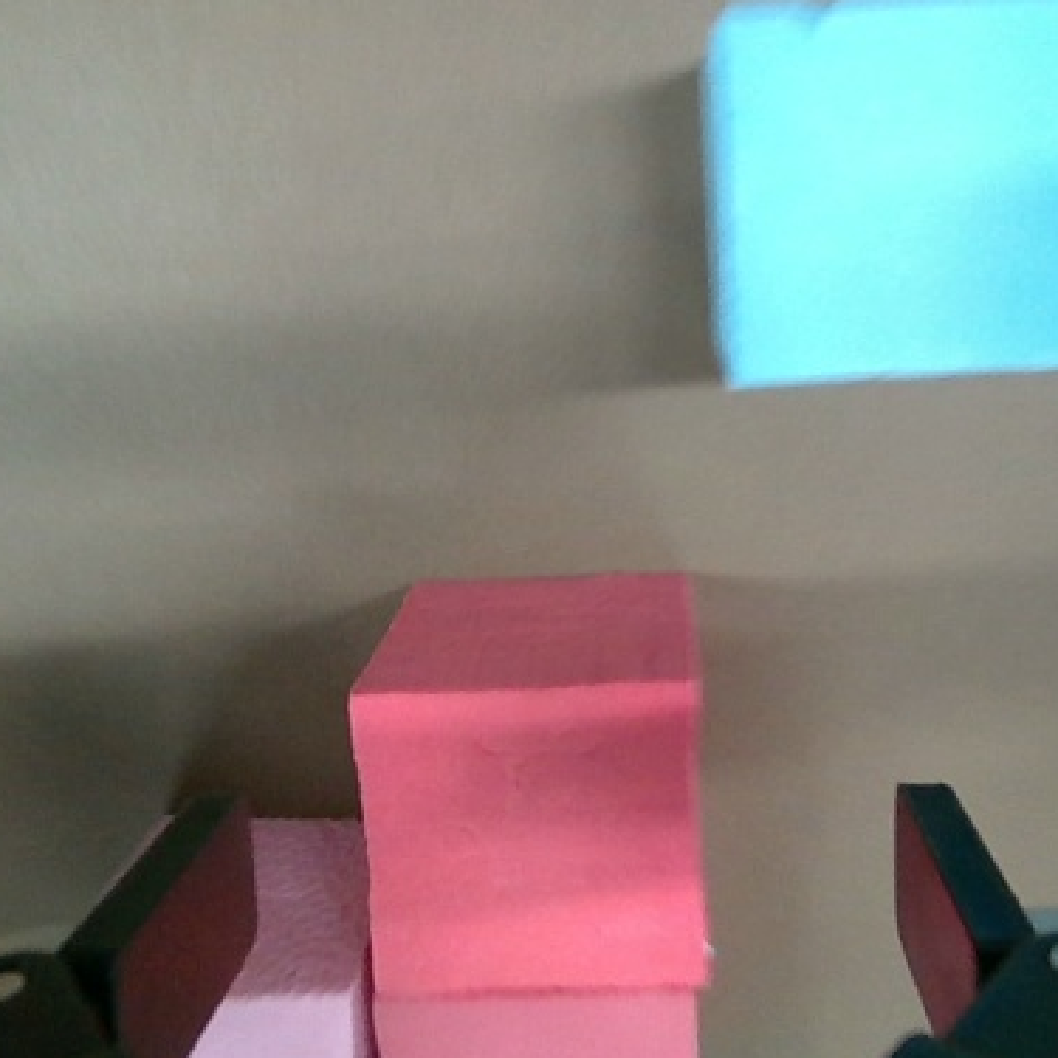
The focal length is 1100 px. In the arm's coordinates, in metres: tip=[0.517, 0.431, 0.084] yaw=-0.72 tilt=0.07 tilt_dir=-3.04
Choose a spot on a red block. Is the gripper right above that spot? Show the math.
Red block: at (523, 709)
Going straight down, the gripper lands at: (588, 740)
Offset right in the picture ≈ -0.011 m
Offset up in the picture ≈ 0.006 m
Picture right, in the arm's axes = (cos(yaw), sin(yaw)) = (cos(-0.72), sin(-0.72)) = (0.752, -0.659)
Picture up, in the arm's axes = (-sin(yaw), cos(yaw)) = (0.659, 0.752)
Move = offset right × picture right + offset up × picture up = -0.011 × (0.752, -0.659) + 0.006 × (0.659, 0.752) = (-0.004, 0.012) m
New position = tip + move = (0.517, 0.431) + (-0.004, 0.012) = (0.513, 0.443) m
Distance to move = √((-0.004)² + 0.012²) = 0.013 m
Lined up (within 0.02 m)? 0.013 < 0.02, so yes
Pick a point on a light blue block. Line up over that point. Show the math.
Light blue block: at (912, 139)
Going straight down, the gripper lands at: (588, 740)
Offset right in the picture ≈ 0.053 m
Offset up in the picture ≈ 0.099 m
Picture right, in the arm's axes = (cos(yaw), sin(yaw)) = (cos(-0.72), sin(-0.72)) = (0.752, -0.659)
Picture up, in the arm's axes = (-sin(yaw), cos(yaw)) = (0.659, 0.752)
Move = offset right × picture right + offset up × picture up = 0.053 × (0.752, -0.659) + 0.099 × (0.659, 0.752) = (0.105, 0.040) m
New position = tip + move = (0.517, 0.431) + (0.105, 0.040) = (0.622, 0.471) m
Distance to move = √(0.105² + 0.040²) = 0.112 m
Already lined up (within 0.02 m)? 0.112 ≥ 0.02, so no
